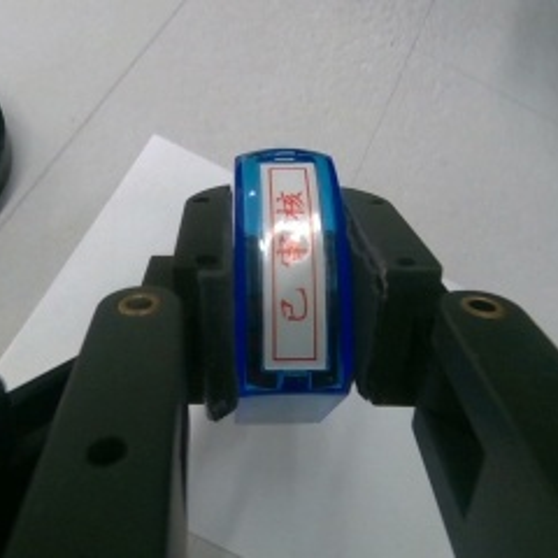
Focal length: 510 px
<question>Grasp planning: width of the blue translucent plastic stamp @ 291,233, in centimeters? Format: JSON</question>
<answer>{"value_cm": 2.0}</answer>
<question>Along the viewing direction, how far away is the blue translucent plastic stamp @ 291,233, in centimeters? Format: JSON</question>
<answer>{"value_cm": 8.1}</answer>
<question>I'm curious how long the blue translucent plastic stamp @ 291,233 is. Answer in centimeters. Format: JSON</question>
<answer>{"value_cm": 5.2}</answer>
